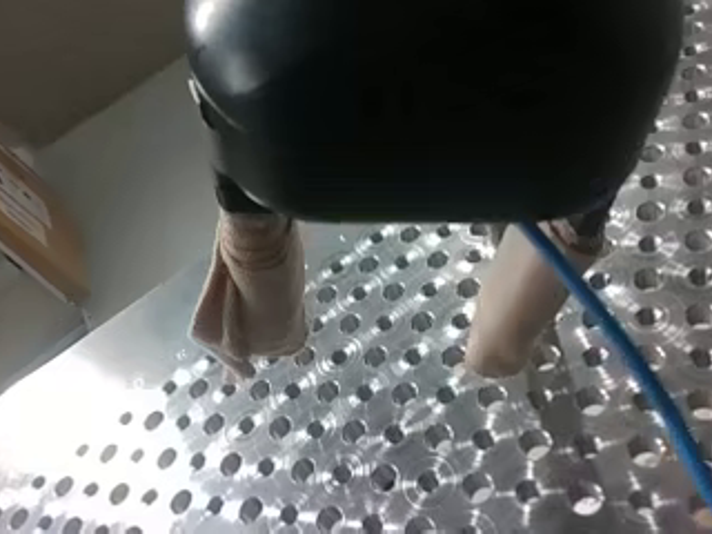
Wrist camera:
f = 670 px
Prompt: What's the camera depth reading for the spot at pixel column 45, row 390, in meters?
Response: Approximately 0.292 metres.

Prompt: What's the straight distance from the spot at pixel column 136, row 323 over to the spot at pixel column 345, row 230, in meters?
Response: Approximately 0.101 metres.

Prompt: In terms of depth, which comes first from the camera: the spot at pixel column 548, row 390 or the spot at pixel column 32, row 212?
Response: The spot at pixel column 548, row 390.

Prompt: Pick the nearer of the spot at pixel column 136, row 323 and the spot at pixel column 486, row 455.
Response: The spot at pixel column 486, row 455.

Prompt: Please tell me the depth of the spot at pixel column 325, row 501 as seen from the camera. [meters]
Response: Approximately 0.202 metres.

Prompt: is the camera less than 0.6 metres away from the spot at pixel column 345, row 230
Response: Yes.

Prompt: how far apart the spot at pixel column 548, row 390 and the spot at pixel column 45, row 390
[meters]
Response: Approximately 0.214 metres.

